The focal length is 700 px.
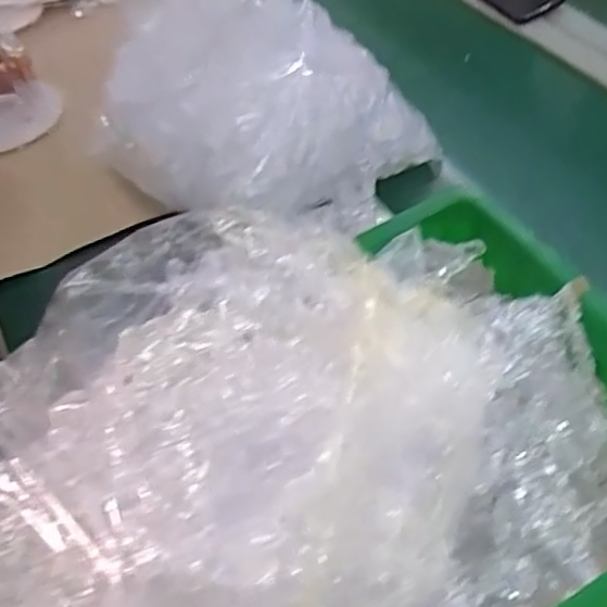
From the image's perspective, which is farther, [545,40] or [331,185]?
[545,40]

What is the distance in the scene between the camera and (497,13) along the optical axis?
841 mm

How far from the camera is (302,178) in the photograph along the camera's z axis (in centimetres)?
55.3

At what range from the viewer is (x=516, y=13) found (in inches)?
31.99

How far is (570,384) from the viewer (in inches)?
16.96

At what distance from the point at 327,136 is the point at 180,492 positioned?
34.6 cm

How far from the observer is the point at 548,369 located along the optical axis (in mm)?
433

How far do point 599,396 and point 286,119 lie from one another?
29.8 cm

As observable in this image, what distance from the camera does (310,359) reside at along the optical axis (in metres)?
0.339

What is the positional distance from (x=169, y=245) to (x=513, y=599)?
0.886 ft

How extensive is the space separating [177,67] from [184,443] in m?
0.364

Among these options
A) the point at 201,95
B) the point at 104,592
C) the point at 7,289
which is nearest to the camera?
the point at 104,592

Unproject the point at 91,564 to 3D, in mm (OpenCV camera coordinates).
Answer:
(-89, 110, 314)

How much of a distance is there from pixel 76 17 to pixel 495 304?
752mm

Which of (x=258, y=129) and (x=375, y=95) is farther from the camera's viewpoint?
(x=375, y=95)

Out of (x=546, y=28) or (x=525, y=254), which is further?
(x=546, y=28)

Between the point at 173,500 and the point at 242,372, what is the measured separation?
0.063 m

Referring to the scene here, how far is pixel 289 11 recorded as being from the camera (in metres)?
0.615

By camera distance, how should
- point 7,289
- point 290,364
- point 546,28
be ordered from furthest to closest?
point 546,28, point 7,289, point 290,364

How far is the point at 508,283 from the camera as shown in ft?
1.713

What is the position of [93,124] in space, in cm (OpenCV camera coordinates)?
(-21.4, -18.6, 73.0)

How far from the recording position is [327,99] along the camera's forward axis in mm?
568

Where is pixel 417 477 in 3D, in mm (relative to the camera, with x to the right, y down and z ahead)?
(51, 76, 312)
